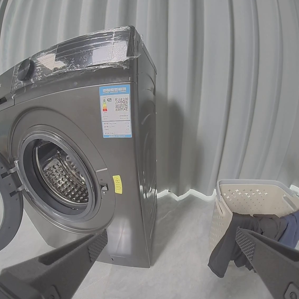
point [144, 202] distance to camera: 39.0 cm
point [204, 250] depth value: 56.2 cm
spatial distance point [203, 80] to point [144, 202]: 80.8 cm
point [289, 176] ↔ point [219, 244] distance: 109.3 cm
depth at point [243, 145]: 78.7 cm
